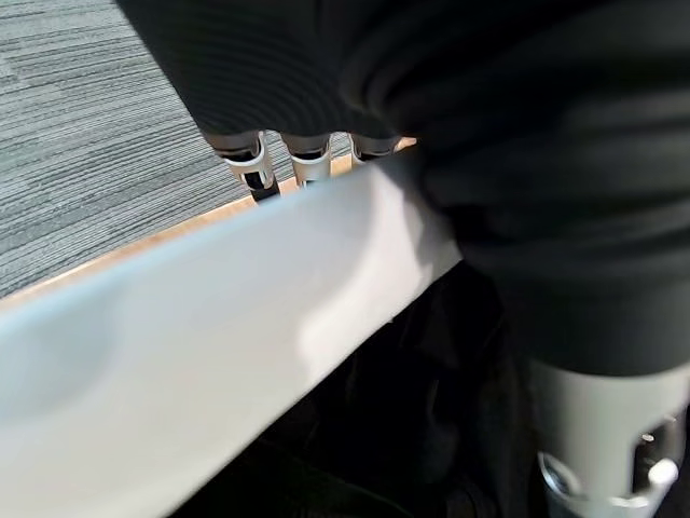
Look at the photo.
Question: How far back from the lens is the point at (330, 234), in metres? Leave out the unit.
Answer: 0.065

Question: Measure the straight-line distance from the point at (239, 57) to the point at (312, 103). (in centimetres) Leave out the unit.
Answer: 1.6

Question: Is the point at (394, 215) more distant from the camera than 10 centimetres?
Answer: No

